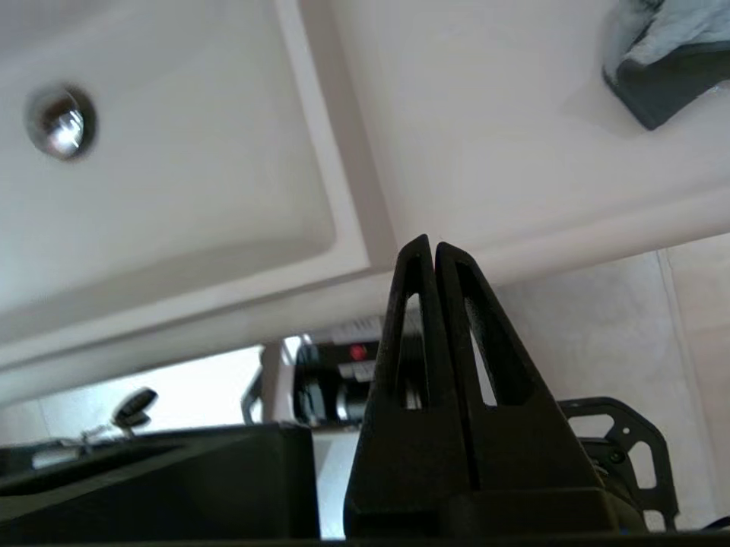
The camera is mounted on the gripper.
Seen from the camera, of the spot at pixel (15, 47) and the spot at pixel (625, 196) the further one is the spot at pixel (15, 47).
From the lens, the spot at pixel (714, 54) is about 243 mm away.
From the lens, the spot at pixel (304, 190) is about 384 mm away.
Measured from the camera, the spot at pixel (142, 128) is 478 mm away.
From the lens, the spot at pixel (579, 211) is about 309 mm away.
The segment joining the spot at pixel (142, 128) and the spot at pixel (625, 196) has a length of 425 mm.
The scene depth at the spot at pixel (245, 130) is 415 mm.
The vector from the spot at pixel (245, 130) to the spot at pixel (579, 211) has a length of 273 mm.
